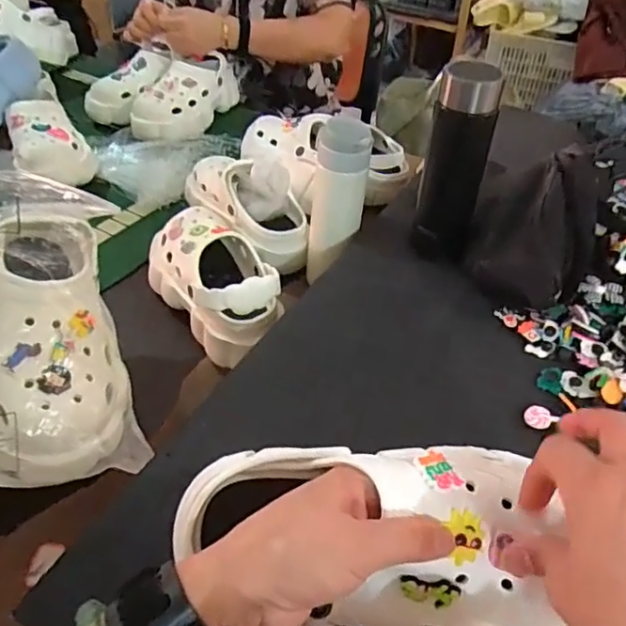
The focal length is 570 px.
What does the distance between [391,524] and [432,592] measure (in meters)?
0.064

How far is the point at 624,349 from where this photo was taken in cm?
55.2

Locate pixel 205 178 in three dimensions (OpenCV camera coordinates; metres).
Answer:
(-0.162, -0.203, 0.859)

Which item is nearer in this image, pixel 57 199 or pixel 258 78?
pixel 57 199

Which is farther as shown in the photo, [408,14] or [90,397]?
[408,14]

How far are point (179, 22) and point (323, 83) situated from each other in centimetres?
43.1

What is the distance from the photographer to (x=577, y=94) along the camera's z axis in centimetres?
217.0

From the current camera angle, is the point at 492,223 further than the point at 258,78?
No

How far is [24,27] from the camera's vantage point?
1.115 meters

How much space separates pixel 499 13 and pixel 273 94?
155.8 cm

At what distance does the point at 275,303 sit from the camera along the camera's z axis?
0.662 meters

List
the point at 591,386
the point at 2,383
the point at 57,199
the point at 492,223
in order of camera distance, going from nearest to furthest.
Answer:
1. the point at 2,383
2. the point at 591,386
3. the point at 57,199
4. the point at 492,223

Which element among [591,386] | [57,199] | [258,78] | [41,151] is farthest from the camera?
[258,78]

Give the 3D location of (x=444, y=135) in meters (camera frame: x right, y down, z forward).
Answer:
(0.134, -0.182, 0.586)

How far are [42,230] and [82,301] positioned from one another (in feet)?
0.270

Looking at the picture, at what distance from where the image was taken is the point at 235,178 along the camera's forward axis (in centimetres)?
79.7

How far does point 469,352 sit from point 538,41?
7.333ft

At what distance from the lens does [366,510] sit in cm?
30.0

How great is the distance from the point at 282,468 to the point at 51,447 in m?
0.225

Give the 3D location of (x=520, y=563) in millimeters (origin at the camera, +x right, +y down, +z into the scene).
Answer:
(108, 131, 298)

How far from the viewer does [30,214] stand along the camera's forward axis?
0.550 m

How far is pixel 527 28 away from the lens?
2.329m

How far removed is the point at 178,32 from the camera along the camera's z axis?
103.7 cm
